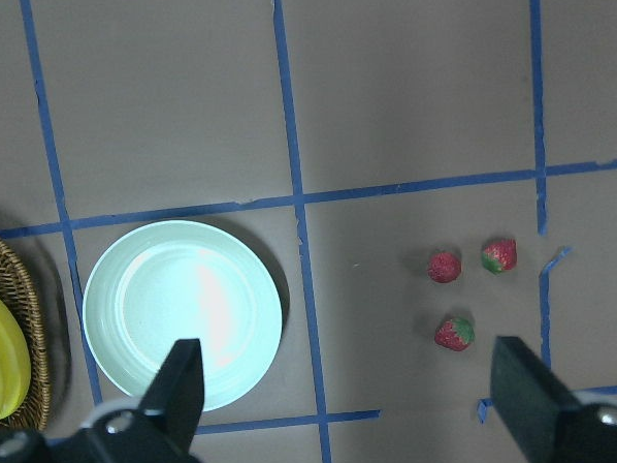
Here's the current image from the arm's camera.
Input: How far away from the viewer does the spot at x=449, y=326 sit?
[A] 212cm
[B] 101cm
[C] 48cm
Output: [C]
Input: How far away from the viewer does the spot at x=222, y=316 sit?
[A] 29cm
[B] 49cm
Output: [B]
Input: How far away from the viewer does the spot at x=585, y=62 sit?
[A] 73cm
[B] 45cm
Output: [B]
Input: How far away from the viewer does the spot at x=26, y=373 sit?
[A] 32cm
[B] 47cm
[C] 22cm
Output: [B]
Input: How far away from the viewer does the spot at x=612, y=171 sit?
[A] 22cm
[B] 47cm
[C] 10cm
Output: [B]
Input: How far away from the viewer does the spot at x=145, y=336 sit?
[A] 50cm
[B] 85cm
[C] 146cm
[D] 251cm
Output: [A]
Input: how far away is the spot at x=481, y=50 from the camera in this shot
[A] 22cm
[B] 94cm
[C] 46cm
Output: [C]
